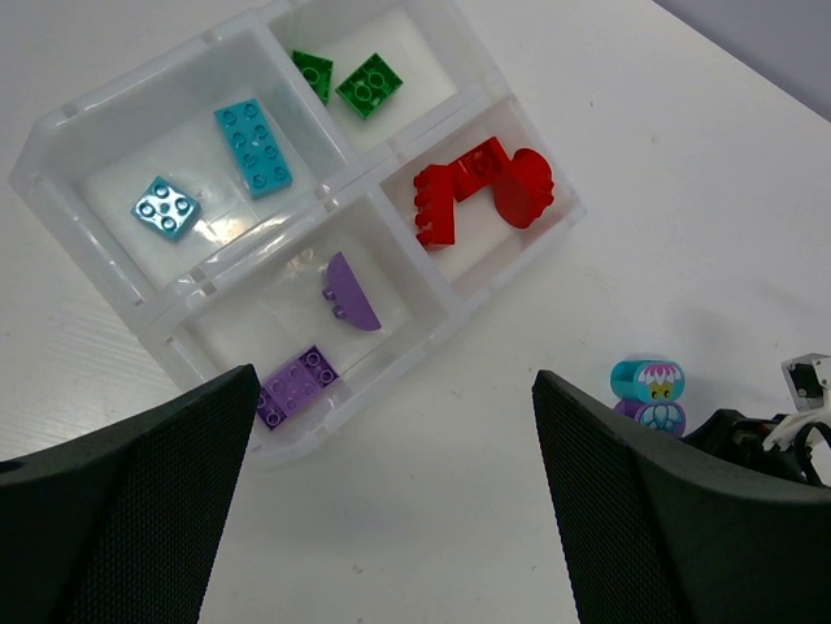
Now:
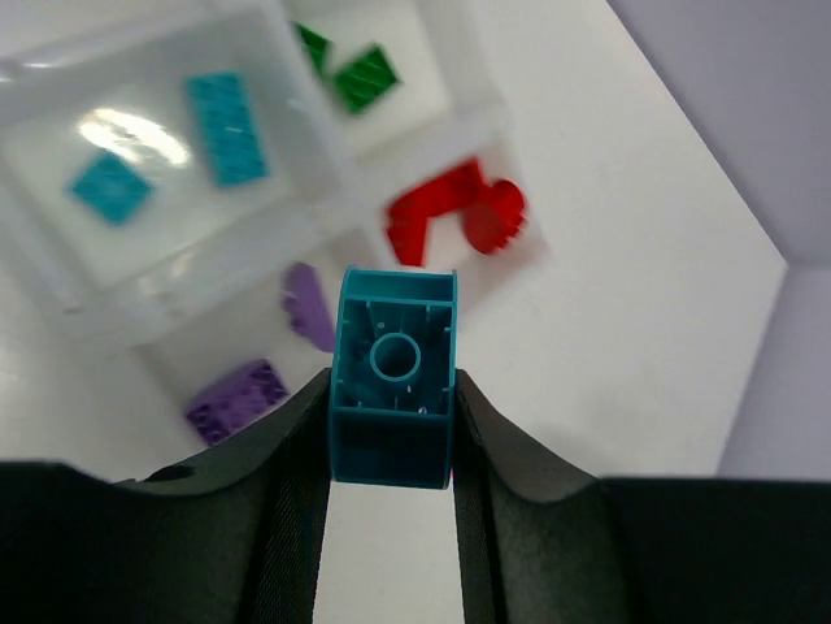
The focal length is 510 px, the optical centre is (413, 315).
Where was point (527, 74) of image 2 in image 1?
[540, 55]
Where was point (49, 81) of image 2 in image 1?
[99, 119]
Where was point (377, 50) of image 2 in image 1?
[375, 58]
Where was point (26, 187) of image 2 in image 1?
[106, 219]
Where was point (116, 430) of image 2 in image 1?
hidden
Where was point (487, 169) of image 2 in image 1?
[506, 144]
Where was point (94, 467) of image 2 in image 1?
hidden
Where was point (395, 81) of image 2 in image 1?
[398, 82]
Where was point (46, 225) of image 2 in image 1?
[122, 246]
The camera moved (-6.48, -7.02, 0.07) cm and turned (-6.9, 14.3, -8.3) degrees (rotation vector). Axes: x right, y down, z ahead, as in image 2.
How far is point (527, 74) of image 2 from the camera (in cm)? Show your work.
In image 1: (540, 55)
Lens distortion: small
With the camera's turn undone = (540, 55) rotated by (6.9, -14.3, 8.3) degrees = (456, -2)
Shift in y = -2 - 74 = -76 px
Pixels from centre = -2 - 315 = -317 px
Depth = (focal length * move down - pixels from centre * move ahead) / shift = (510 * (-7.02) - (-317) * 0.07) / (-76) = (-3580.2 - (-22.19)) / (-76) = -3558.01 / (-76) = 46.8 cm
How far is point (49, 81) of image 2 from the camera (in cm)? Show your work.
In image 1: (99, 119)
Lens distortion: small
With the camera's turn undone = (99, 119) rotated by (6.9, -14.3, 8.3) degrees = (-97, -79)
Shift in y = -79 - 81 = -160 px
Pixels from centre = -79 - 315 = -394 px
Depth = (focal length * move down - pixels from centre * move ahead) / shift = (510 * (-7.02) - (-394) * 0.07) / (-160) = (-3580.2 - (-27.58)) / (-160) = -3552.62 / (-160) = 22.2 cm
